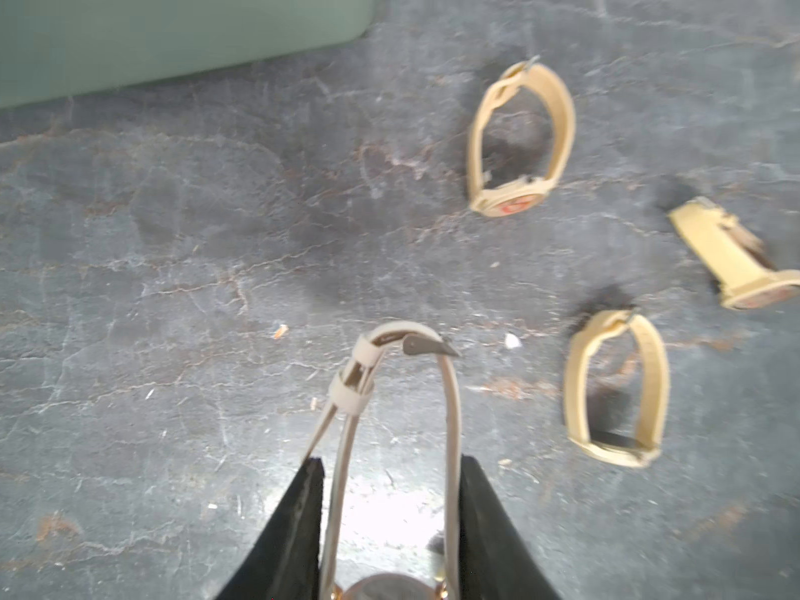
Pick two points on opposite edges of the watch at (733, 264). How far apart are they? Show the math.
Actual size ≈ 7.6 cm
Opposite edges: (669, 213), (779, 301)
Apparent size = √((779 − 669)² + (301 − 213)²) = 141 px
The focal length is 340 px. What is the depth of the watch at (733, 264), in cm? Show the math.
Depth = focal length × actual size ÷ apparent size = 340 × 7.6 ÷ 141 = 18.3 cm
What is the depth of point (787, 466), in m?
0.212
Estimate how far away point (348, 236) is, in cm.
17.8
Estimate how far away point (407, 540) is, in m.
0.185
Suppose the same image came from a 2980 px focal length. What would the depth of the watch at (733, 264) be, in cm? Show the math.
Depth = focal length × actual size ÷ apparent size = 2980 × 7.6 ÷ 141 = 160.6 cm
